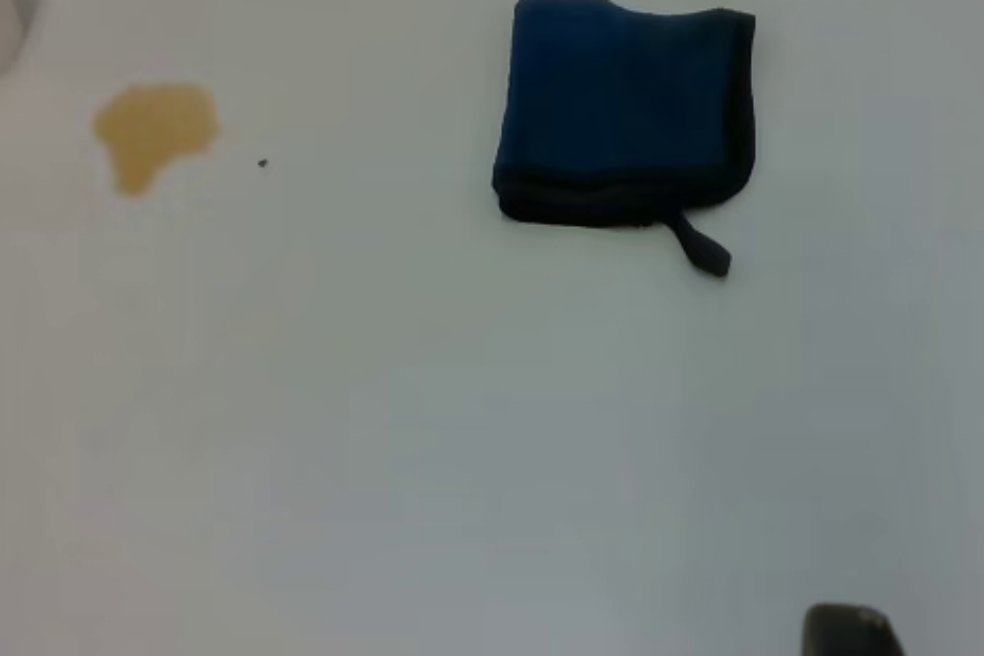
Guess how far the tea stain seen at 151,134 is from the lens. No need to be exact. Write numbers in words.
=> Fifty-eight centimetres
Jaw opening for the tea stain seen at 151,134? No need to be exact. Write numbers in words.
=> Five centimetres
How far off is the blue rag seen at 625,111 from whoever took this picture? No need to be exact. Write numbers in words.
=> Fifty-seven centimetres
